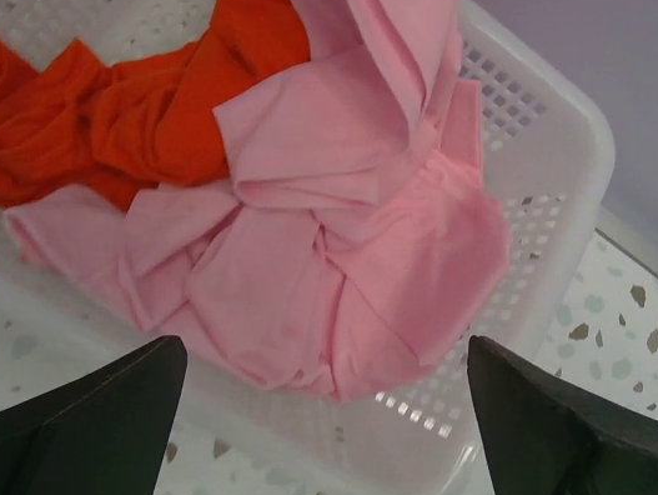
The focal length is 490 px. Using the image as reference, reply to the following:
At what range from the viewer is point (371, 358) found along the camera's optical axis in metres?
0.32

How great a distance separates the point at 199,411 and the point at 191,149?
13.5 cm

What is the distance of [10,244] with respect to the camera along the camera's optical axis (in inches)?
9.77

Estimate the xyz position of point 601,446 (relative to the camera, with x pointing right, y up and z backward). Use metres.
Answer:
(0.040, -0.030, -0.069)

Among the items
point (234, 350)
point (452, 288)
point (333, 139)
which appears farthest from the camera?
point (452, 288)

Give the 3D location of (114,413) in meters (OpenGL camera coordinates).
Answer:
(-0.045, -0.035, -0.103)

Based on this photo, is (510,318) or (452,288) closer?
(510,318)

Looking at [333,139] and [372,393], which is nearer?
[333,139]

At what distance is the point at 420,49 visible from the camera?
242 millimetres

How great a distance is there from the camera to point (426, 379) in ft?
0.94

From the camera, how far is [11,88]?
0.893 ft

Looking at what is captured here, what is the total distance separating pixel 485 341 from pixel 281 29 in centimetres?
24.0

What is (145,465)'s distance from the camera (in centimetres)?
11.8

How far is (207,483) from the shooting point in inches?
12.09

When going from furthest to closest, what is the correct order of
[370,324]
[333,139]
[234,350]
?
1. [370,324]
2. [333,139]
3. [234,350]

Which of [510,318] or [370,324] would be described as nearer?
[510,318]

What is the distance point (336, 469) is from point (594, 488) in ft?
0.57

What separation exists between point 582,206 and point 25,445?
28.0 cm

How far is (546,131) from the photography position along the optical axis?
0.979 ft

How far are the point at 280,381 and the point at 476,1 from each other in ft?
0.83

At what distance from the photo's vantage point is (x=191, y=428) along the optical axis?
31.0cm

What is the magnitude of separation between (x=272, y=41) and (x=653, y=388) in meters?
0.40

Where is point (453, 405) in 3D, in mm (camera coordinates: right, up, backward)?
(68, -85, -257)
